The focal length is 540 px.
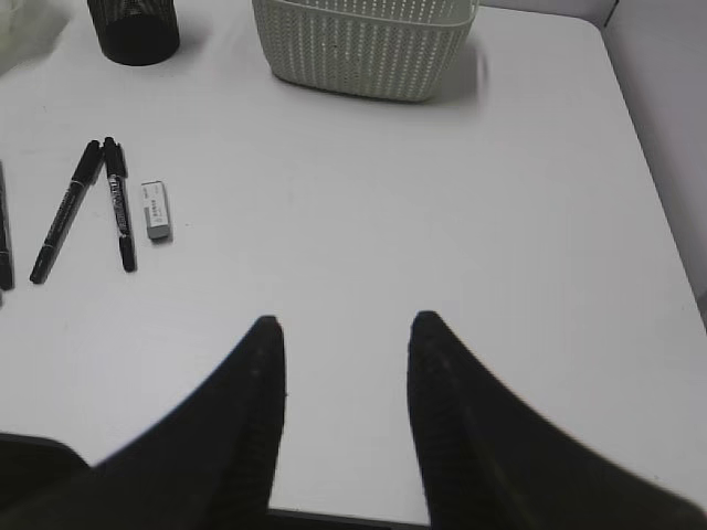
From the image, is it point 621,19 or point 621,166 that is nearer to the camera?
point 621,166

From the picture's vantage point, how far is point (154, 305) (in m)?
0.364

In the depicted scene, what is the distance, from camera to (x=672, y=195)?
18.67 inches

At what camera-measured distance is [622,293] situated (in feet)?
1.313

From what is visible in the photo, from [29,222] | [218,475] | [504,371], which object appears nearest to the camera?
[218,475]

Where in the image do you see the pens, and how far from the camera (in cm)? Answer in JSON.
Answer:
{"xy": [66, 211], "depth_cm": 40.0}

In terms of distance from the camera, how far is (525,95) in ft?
1.756

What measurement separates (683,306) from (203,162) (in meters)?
0.384

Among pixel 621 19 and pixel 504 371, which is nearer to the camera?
pixel 504 371

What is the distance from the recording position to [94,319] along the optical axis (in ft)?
1.165

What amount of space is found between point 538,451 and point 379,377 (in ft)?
0.923

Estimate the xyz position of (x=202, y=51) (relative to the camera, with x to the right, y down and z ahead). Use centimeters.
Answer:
(-15.2, -19.2, 54.1)

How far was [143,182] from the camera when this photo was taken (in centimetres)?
42.9

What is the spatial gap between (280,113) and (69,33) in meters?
0.237

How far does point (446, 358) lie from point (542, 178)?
40.4cm

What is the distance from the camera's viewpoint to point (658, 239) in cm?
43.4

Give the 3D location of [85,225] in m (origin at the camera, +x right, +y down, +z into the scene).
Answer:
(-0.198, -0.014, 0.400)

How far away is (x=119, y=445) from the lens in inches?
12.19
